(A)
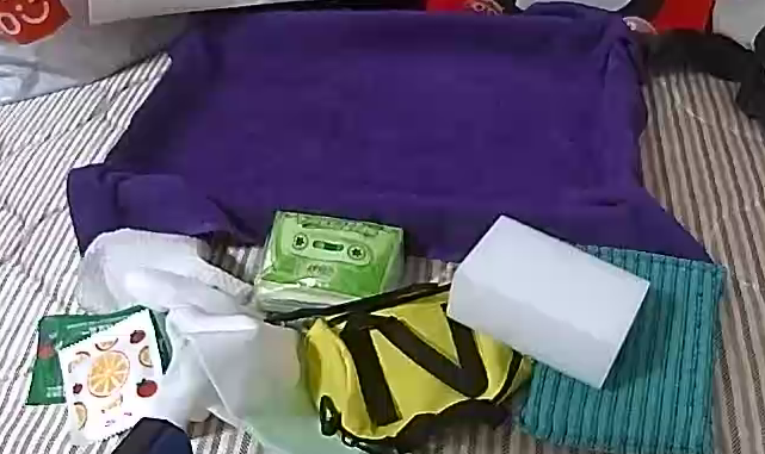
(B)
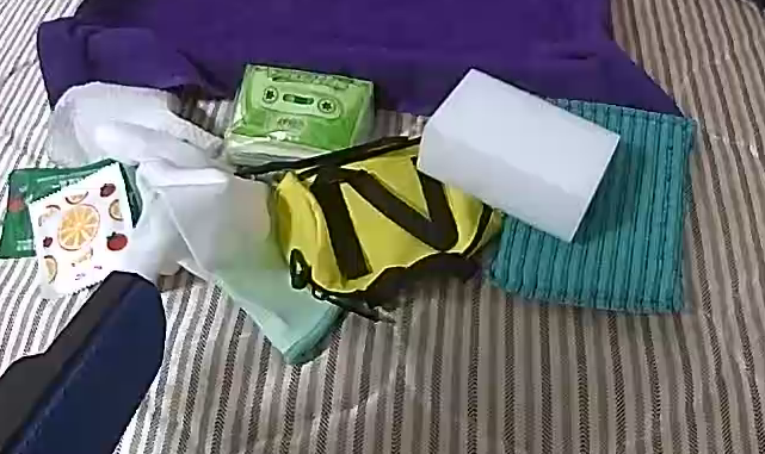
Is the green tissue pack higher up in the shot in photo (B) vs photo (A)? yes
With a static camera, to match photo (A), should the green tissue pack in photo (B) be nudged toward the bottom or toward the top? toward the bottom
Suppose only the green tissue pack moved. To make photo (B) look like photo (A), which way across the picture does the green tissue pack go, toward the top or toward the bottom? toward the bottom
